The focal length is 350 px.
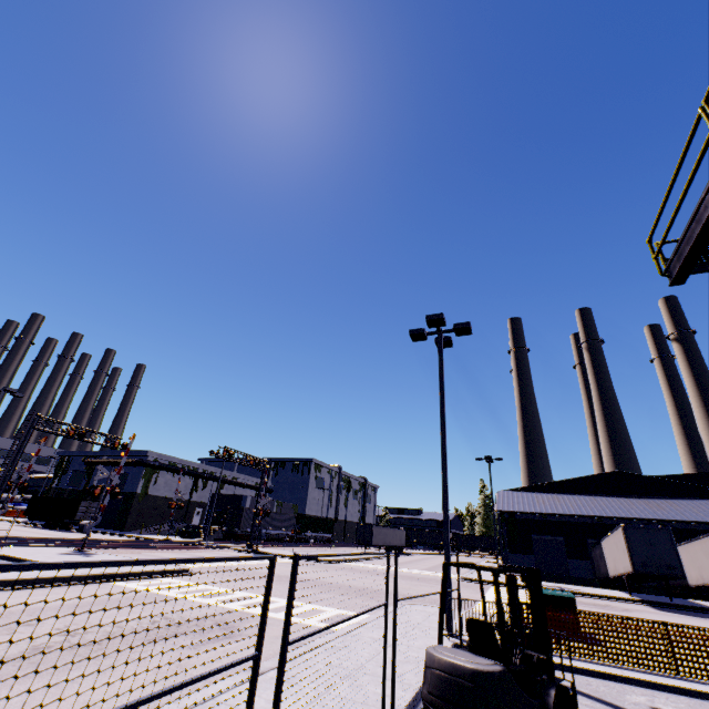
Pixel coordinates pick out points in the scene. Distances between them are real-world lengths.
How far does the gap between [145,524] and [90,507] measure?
904 centimetres

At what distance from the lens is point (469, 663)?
14.7 feet

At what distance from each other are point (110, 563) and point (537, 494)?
147 feet

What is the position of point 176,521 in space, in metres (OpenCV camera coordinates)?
(-25.97, 24.35, 51.78)

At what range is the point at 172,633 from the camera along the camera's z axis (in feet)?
29.3

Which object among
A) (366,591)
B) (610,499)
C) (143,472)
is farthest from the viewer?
(143,472)

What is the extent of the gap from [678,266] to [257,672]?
912cm

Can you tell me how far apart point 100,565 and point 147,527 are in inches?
2426

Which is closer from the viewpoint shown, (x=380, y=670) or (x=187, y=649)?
(x=380, y=670)

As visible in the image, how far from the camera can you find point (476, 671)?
4348 millimetres

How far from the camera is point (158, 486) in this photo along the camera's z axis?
53.4 m

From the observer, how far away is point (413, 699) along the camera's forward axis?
5934 millimetres

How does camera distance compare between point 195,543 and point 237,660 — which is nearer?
point 237,660

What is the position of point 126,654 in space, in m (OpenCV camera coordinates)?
(-4.73, 6.22, 7.36)

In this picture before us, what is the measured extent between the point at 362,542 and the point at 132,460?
35084 millimetres

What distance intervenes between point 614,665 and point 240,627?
9.59 meters

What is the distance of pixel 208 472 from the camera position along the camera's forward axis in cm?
6200

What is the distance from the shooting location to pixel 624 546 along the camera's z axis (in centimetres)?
2333

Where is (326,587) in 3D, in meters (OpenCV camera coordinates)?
(-1.45, 11.95, 18.17)

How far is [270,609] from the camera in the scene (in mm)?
12344

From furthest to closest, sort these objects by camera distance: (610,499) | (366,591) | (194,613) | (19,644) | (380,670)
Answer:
(610,499)
(366,591)
(194,613)
(19,644)
(380,670)

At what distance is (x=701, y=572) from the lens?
80.1ft

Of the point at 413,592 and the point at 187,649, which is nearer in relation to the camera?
the point at 187,649
